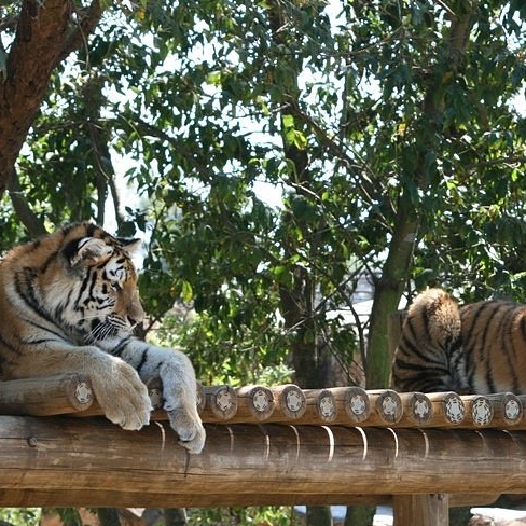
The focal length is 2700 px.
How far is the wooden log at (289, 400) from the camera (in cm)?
863.3
